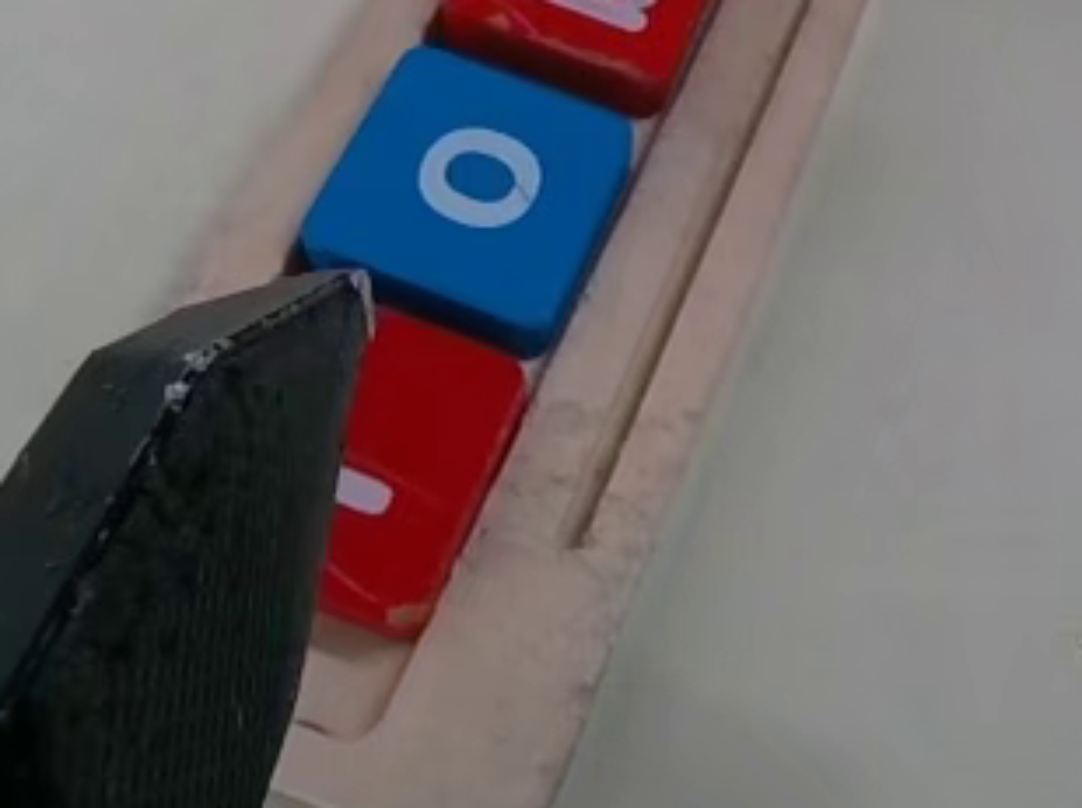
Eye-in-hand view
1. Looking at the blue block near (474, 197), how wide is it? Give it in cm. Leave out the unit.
3.2
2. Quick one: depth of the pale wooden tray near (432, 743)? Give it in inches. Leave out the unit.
5.5
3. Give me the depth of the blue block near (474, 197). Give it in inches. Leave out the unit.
6.4
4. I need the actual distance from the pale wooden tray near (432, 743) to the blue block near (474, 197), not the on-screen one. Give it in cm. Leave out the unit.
6.0
